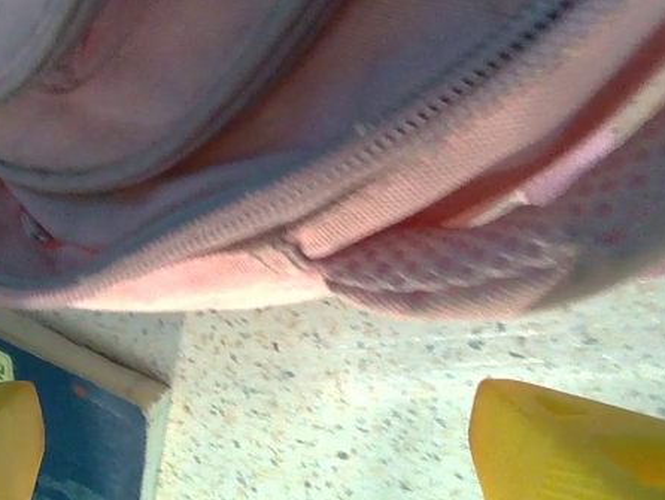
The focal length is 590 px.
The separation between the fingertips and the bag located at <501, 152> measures 55mm.
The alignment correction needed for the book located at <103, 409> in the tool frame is 64mm left and 121mm down.
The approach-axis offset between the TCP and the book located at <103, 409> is 116mm.
